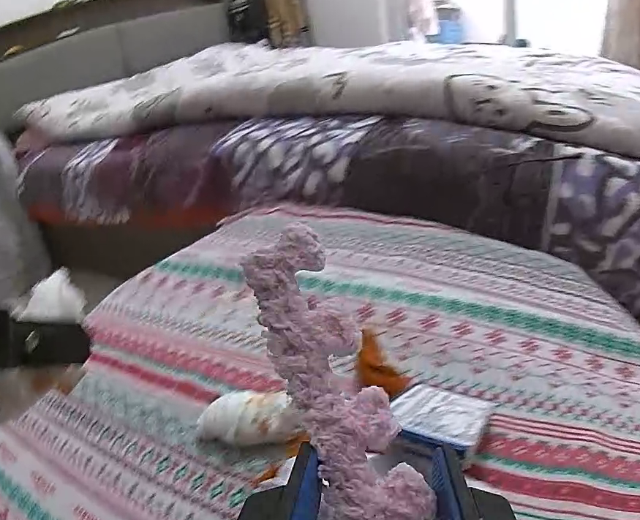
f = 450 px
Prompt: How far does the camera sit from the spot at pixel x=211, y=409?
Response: Around 30.5 centimetres.

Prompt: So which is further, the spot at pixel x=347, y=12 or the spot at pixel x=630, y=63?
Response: The spot at pixel x=347, y=12, it's more distant.

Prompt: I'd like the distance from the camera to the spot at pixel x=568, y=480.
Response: The depth is 22.4 centimetres.

